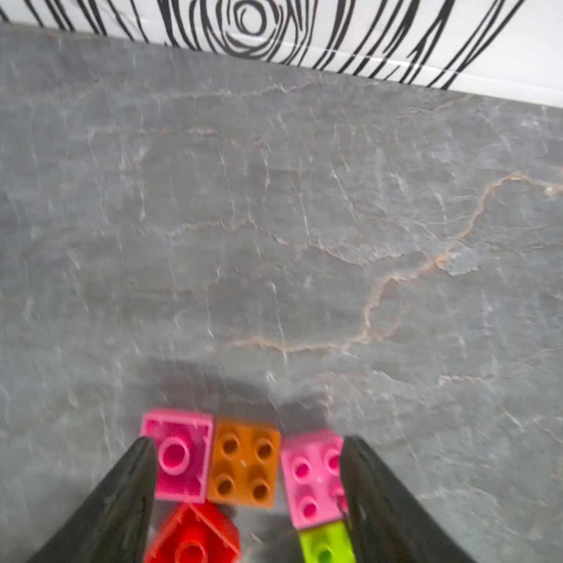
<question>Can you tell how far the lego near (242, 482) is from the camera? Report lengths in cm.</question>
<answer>14.9 centimeters, roughly.</answer>
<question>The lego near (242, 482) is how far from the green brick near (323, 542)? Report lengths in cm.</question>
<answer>My estimate is 4.6 centimeters.</answer>
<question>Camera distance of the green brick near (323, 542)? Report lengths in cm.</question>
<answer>Roughly 14.7 centimeters from the viewpoint.</answer>
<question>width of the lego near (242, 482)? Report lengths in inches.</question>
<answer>roughly 1.3 inches</answer>
